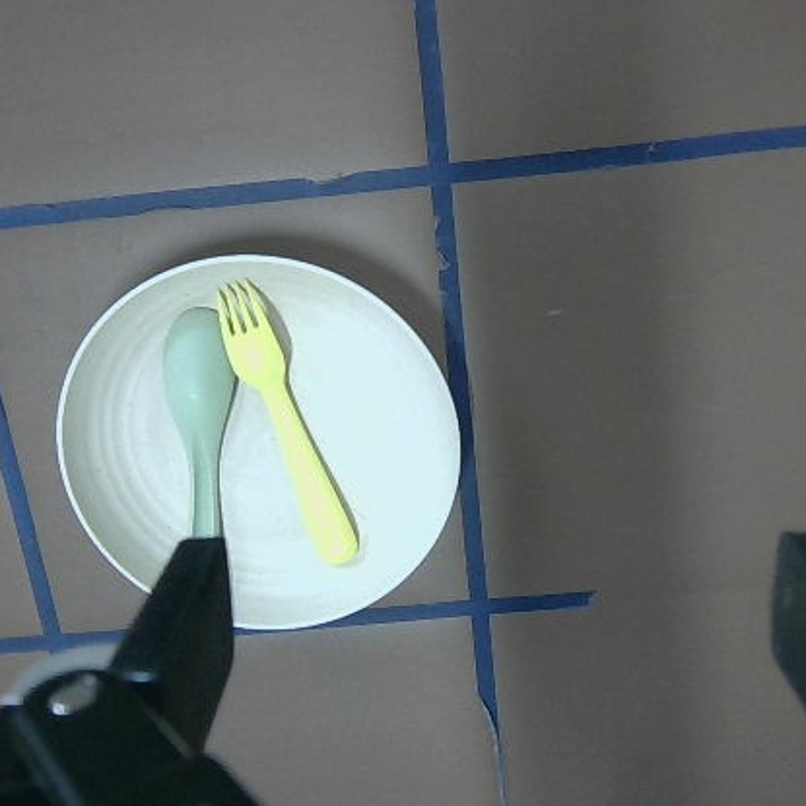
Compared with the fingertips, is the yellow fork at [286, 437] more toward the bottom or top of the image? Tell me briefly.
The yellow fork at [286, 437] is nearer the top of the image than the fingertips.
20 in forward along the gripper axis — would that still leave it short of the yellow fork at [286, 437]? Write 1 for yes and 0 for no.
0
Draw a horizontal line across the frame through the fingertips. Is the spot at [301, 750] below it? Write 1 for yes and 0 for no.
1.
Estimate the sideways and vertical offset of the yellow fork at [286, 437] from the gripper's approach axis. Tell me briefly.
You'd move 9.4 cm left and 7.4 cm down.
